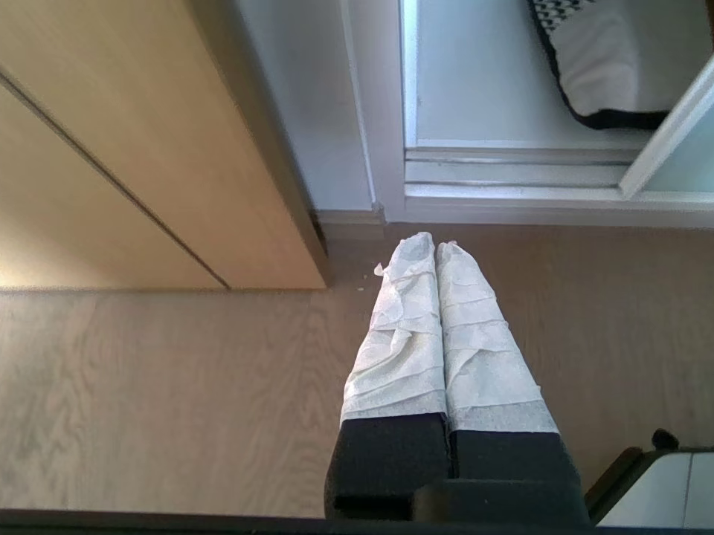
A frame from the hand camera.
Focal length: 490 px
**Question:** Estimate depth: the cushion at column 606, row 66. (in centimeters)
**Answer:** 65.3 centimeters

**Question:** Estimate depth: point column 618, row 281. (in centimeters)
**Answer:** 75.4 centimeters

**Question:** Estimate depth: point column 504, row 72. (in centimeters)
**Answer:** 82.9 centimeters

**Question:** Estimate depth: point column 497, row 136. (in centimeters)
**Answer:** 78.5 centimeters

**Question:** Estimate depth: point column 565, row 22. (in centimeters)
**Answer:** 72.9 centimeters

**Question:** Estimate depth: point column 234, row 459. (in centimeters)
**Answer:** 71.6 centimeters

